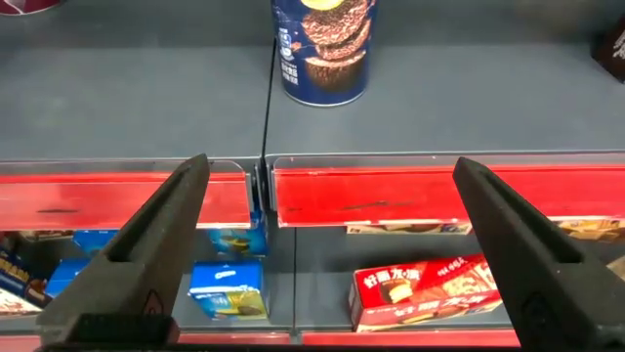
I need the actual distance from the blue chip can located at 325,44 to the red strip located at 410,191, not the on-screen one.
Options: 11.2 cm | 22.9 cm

11.2 cm

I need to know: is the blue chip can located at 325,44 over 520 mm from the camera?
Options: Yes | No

No

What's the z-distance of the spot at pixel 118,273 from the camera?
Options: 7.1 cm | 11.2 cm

7.1 cm

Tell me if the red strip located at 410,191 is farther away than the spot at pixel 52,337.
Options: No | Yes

Yes

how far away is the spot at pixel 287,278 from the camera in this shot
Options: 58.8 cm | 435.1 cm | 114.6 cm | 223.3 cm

58.8 cm

